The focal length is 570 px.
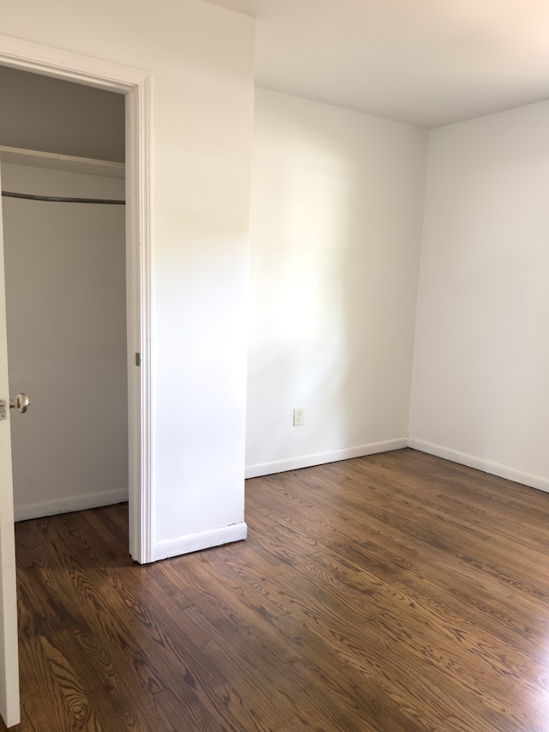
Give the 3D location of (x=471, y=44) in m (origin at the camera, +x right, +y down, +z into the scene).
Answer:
(0.96, -1.57, 2.77)

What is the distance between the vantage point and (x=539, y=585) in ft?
8.34

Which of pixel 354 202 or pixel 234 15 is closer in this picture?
pixel 234 15

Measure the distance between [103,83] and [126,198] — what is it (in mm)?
445

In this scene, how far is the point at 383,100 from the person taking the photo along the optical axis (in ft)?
12.1

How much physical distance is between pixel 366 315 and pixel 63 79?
8.74 feet

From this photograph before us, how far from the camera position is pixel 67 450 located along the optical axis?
308 centimetres

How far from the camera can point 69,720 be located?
1.67 m

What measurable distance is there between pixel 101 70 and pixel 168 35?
1.18ft

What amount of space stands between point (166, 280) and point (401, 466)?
96.8 inches

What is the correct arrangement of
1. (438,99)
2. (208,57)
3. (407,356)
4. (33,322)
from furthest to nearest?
(407,356) > (438,99) > (33,322) > (208,57)

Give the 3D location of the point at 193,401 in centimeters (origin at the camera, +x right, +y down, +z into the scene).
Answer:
(-38, 17, 265)

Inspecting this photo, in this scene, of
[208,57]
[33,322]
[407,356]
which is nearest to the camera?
[208,57]

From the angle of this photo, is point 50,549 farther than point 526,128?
No

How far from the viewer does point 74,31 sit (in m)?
2.14

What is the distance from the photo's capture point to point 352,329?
13.7ft

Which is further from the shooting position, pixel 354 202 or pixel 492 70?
pixel 354 202

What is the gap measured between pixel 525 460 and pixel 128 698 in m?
3.02

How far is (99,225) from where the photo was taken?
9.99ft

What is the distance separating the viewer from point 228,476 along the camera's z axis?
9.27 ft

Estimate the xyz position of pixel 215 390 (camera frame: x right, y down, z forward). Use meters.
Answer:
(-0.28, 0.12, 2.73)

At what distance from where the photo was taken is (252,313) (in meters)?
3.66

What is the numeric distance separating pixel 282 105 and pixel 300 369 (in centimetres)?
173
